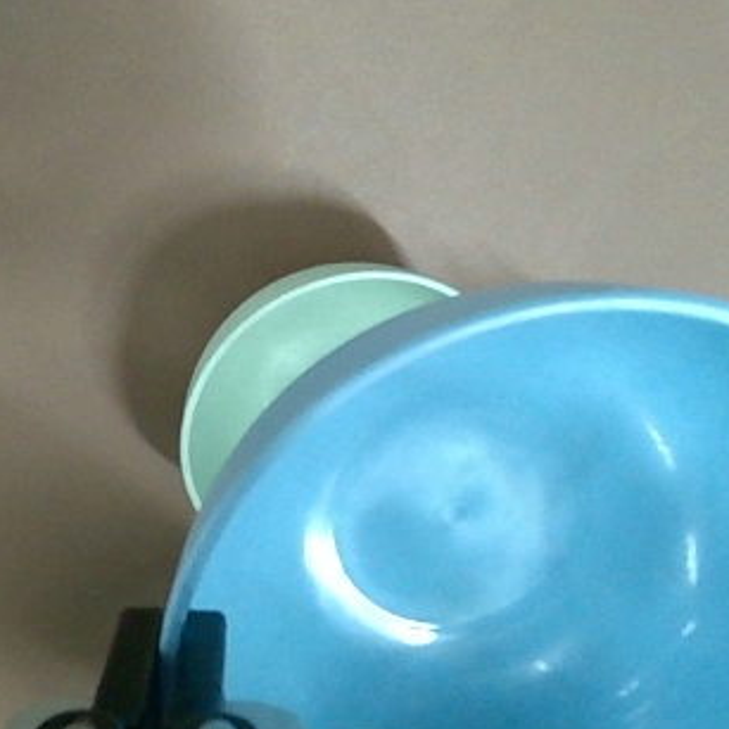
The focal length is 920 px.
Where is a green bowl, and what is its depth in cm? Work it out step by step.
Pixel: (307, 314)
Endpoints: (181, 437), (388, 266)
Size in pixels = sqrt((388 - 181)^2 + (437 - 266)^2) = 268 px
Physical size ≈ 9.6 cm
Distance from the camera = focal length * physical size / size in pixels = 920 * 9.6 / 268 = 33.0 cm
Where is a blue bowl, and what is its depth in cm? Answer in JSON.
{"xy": [604, 547], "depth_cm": 19.3}
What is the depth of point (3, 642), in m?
0.422
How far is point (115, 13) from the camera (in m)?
0.321
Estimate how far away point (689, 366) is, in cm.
16.3
